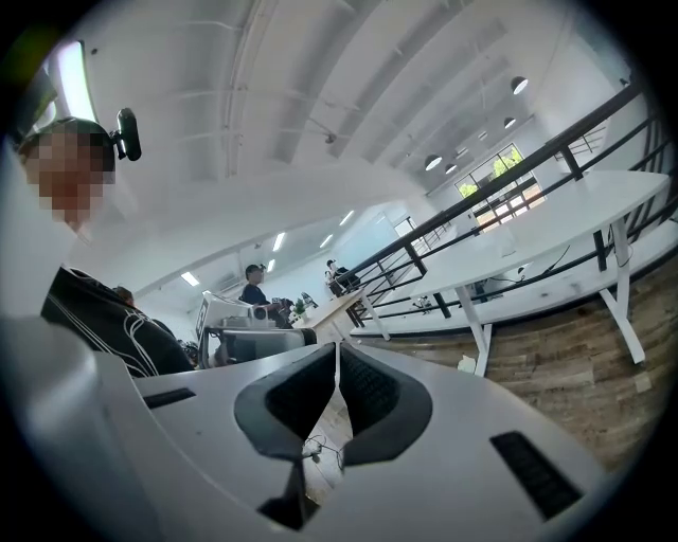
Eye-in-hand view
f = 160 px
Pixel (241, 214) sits 259.3 cm from the camera.
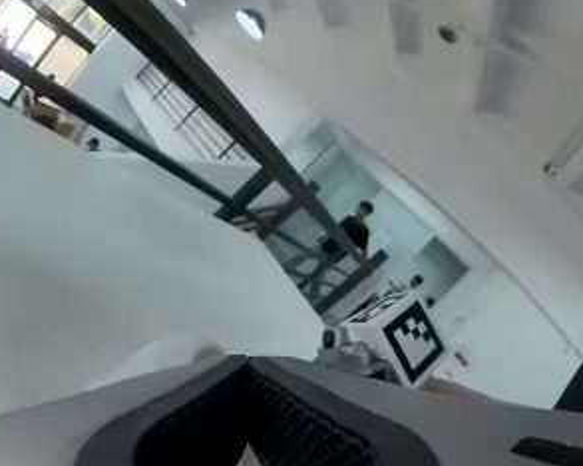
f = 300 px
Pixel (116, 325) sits 27.8 cm from the camera.
